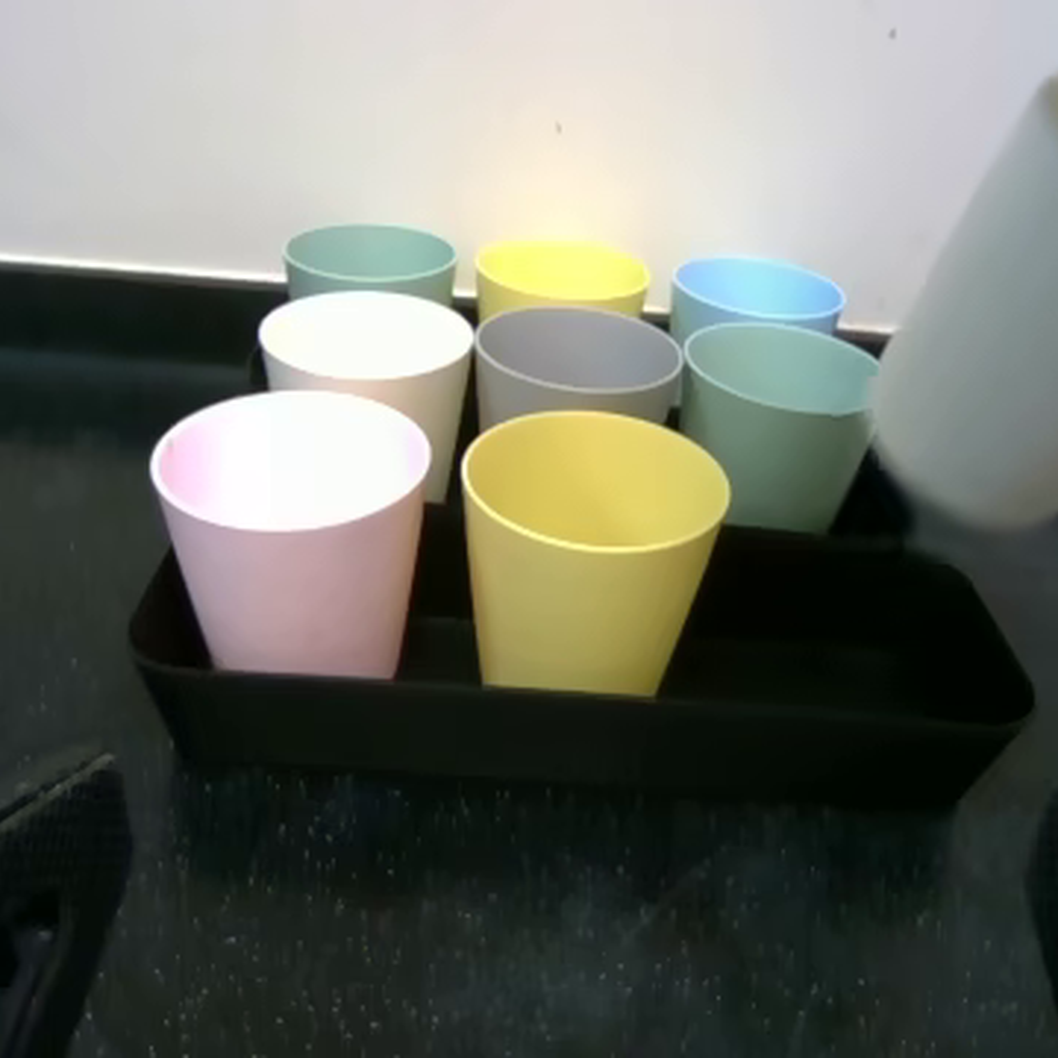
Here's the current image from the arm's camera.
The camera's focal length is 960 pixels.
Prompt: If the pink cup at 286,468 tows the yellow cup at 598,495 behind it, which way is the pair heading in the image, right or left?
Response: left

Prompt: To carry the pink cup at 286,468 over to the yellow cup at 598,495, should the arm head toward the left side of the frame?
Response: no

